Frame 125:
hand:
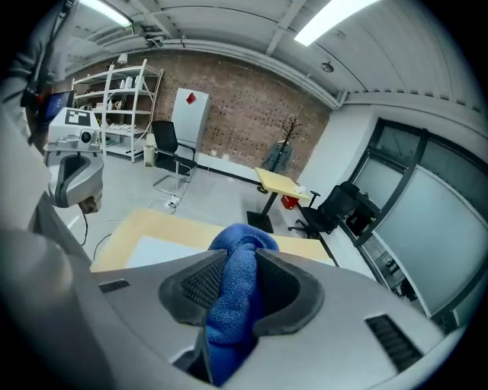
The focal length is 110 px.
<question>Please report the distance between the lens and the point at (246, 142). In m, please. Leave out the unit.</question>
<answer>2.57</answer>
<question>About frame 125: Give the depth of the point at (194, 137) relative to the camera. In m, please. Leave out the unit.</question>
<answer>1.88</answer>
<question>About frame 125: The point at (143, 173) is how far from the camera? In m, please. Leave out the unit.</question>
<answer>1.85</answer>
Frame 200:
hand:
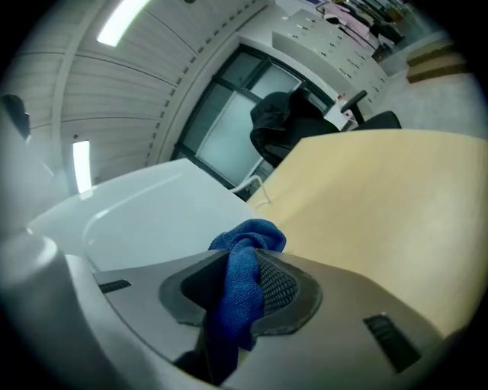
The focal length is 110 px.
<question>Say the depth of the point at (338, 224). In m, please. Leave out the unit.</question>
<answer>0.12</answer>
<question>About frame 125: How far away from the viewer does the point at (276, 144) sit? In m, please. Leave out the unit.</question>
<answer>2.43</answer>
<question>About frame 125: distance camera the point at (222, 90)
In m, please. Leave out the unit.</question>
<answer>1.93</answer>
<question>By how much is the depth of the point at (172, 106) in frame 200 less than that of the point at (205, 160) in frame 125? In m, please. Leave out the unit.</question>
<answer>0.93</answer>
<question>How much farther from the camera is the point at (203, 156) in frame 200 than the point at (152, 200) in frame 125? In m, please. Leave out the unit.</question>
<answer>1.11</answer>
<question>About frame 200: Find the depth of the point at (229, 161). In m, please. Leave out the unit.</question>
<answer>2.52</answer>
